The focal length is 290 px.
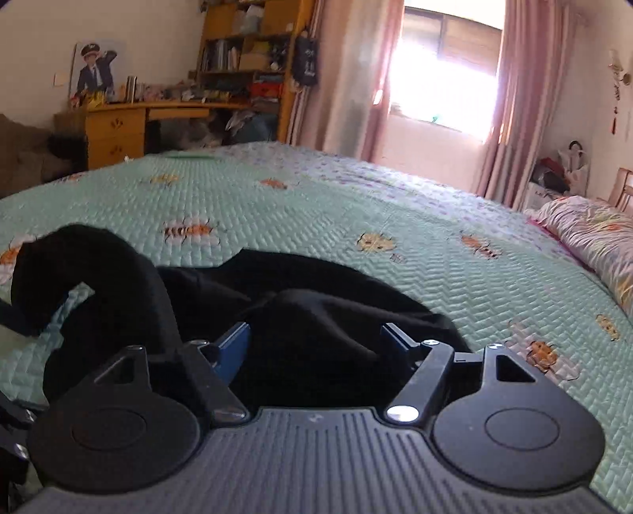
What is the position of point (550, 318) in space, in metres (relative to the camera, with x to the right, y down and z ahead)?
(0.417, 0.108, 0.400)

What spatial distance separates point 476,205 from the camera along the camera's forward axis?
1.199 m

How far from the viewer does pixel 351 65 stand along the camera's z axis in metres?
2.008

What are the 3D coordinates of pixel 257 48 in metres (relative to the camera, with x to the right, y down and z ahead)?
(-0.509, -1.767, 2.004)

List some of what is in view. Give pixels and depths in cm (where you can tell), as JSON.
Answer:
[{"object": "bright window", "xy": [442, 67]}, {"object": "wooden desk", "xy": [131, 118], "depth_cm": 128.0}]

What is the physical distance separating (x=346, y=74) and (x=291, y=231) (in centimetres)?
209.1

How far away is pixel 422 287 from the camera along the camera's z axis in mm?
435

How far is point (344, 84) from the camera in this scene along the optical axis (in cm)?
207.4

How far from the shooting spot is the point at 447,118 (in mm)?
2101

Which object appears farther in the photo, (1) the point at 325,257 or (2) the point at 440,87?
(2) the point at 440,87

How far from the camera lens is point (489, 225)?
93.3cm

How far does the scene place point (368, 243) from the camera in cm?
55.1

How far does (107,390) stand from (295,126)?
247.5 cm

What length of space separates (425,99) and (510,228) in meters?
1.676

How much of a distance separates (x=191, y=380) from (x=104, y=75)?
2.253 m

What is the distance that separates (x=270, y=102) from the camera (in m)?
2.094

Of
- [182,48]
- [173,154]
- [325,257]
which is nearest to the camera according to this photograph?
[325,257]

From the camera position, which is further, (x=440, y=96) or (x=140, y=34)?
(x=440, y=96)
